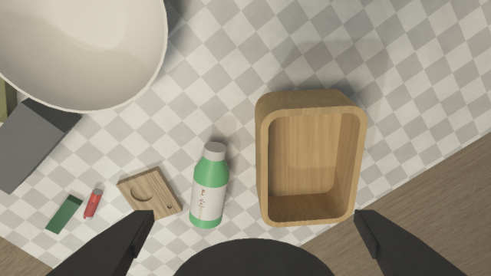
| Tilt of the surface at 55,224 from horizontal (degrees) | 0 |
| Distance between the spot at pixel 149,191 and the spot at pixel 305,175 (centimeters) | 23.0 |
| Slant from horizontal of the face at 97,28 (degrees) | 0 |
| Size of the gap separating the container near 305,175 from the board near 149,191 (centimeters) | 11.7 |
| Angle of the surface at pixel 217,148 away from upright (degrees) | 1 |
